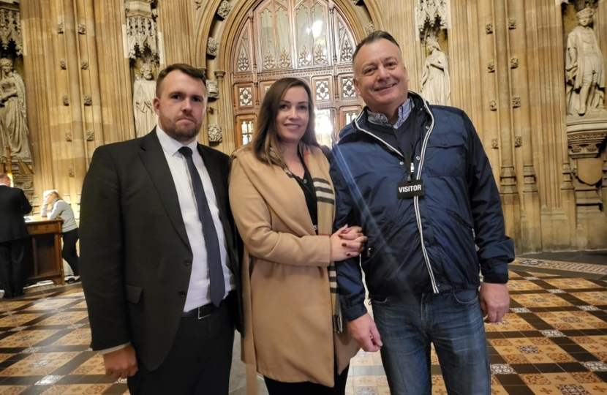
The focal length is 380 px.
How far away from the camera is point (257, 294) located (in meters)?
1.40

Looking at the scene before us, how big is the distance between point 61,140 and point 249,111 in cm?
371

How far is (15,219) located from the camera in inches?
211

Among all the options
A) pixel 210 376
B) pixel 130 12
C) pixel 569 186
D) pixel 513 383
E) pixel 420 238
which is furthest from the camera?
pixel 130 12

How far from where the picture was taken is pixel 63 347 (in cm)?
343

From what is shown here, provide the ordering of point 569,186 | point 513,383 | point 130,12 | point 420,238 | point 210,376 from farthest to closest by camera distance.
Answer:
point 130,12
point 569,186
point 513,383
point 210,376
point 420,238

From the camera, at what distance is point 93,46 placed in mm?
7039

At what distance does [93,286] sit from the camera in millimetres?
1271

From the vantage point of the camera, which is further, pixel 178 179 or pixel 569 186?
pixel 569 186

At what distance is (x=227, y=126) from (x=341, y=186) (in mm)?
7450

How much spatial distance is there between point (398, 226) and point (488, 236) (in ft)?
1.03

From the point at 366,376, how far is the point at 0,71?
838 cm

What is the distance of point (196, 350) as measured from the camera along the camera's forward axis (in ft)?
4.61

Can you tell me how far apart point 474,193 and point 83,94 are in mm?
7556

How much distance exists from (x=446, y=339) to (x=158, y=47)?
25.7 ft

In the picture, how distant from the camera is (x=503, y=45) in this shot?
6.14 meters

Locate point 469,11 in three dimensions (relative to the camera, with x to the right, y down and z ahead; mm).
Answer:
(2761, -3089, 6344)

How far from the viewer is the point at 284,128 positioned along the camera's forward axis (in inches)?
56.8

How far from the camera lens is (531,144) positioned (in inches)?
242

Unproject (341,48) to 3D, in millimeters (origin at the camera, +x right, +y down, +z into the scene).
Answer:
(841, -3261, 8375)

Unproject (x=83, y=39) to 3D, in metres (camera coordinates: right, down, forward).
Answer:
(-4.02, -2.90, 7.00)

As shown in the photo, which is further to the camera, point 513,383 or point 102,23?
point 102,23

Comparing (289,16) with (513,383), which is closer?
(513,383)
